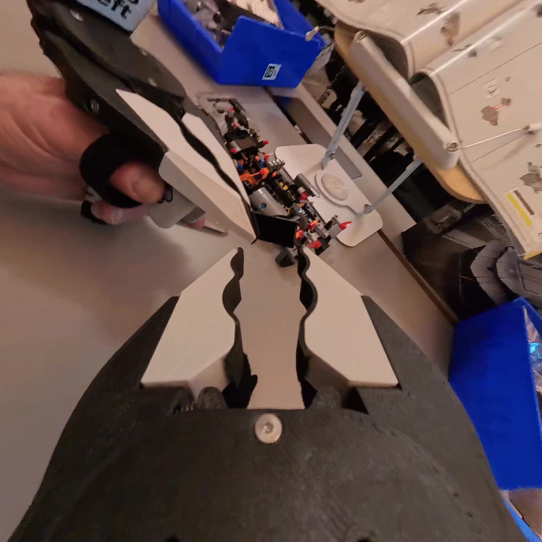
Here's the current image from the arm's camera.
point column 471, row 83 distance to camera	245 mm.
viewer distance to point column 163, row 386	62 mm.
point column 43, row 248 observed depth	189 mm.
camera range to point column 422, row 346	356 mm.
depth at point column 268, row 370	230 mm.
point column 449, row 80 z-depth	245 mm.
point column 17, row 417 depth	143 mm.
